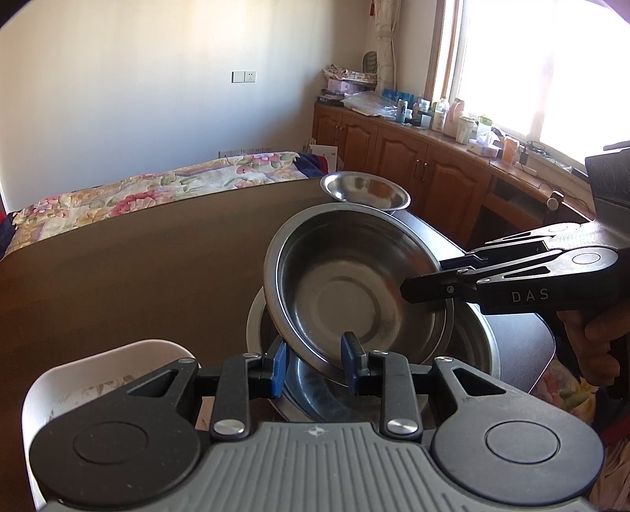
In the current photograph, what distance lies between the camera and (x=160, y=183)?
1.032 metres

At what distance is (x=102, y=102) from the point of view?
1.175 meters

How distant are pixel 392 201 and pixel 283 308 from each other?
323 millimetres

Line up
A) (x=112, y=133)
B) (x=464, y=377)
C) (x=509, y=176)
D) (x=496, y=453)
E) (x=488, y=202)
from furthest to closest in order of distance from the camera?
1. (x=112, y=133)
2. (x=488, y=202)
3. (x=509, y=176)
4. (x=464, y=377)
5. (x=496, y=453)

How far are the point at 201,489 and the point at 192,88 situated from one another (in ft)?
6.586

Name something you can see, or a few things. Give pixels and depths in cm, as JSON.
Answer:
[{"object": "larger steel basin", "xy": [469, 347], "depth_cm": 18.0}, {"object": "table", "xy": [138, 276], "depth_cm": 25.8}, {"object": "steel dish", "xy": [354, 292], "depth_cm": 19.8}, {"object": "white dish", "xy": [79, 378], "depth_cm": 13.8}]

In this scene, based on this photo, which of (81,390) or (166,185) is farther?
(166,185)

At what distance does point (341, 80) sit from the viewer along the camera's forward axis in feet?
5.422

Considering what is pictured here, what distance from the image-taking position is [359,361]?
0.346ft

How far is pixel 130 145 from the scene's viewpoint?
1.447 m

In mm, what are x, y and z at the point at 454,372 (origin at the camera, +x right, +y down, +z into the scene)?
(45, 32, 86)

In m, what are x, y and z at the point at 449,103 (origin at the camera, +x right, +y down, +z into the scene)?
(0.769, -0.997, 1.375)

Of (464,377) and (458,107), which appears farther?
(458,107)

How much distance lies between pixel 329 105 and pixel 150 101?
3.971 feet

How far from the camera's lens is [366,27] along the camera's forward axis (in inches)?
64.81

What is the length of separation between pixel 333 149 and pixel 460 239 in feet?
3.578

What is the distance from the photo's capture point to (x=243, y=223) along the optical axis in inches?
13.80

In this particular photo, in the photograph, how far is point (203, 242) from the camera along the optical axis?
0.314 m
